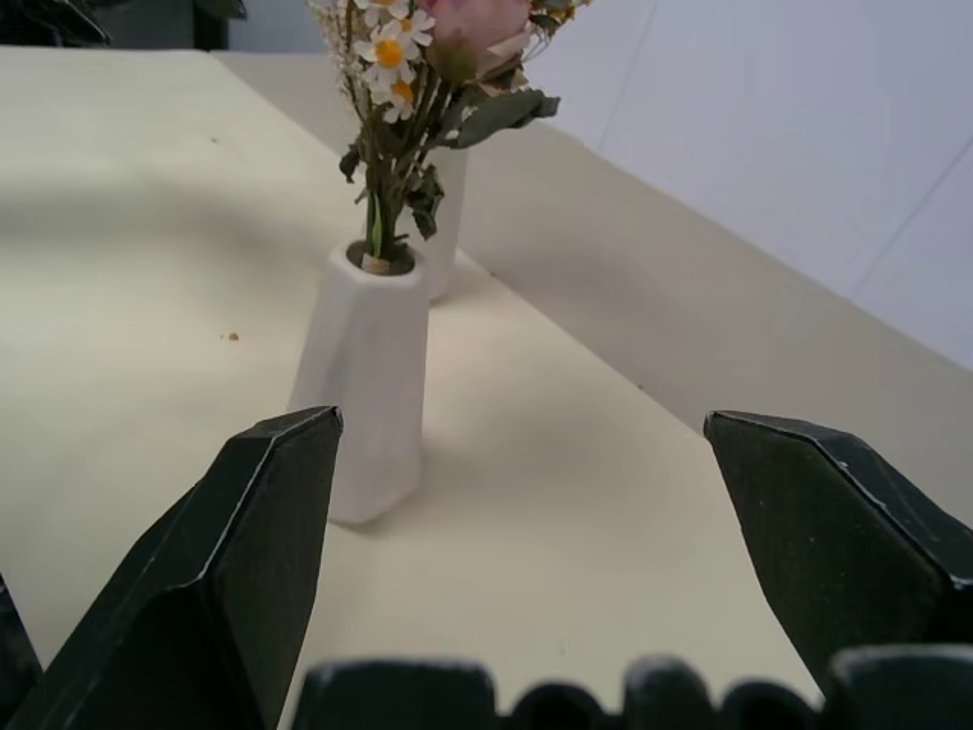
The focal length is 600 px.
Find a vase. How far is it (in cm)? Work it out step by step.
Location: (362, 361)
Endpoints: (295, 381), (422, 387)
Apparent span = √((422 − 295)² + (387 − 381)²) = 127 px
Real span ≈ 5.6 cm
Distance from the camera = focal length × real span ÷ apparent span = 600 × 5.6 ÷ 127 = 26.5 cm
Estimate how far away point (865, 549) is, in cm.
6.6
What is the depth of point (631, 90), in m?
0.750
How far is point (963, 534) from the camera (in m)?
0.061
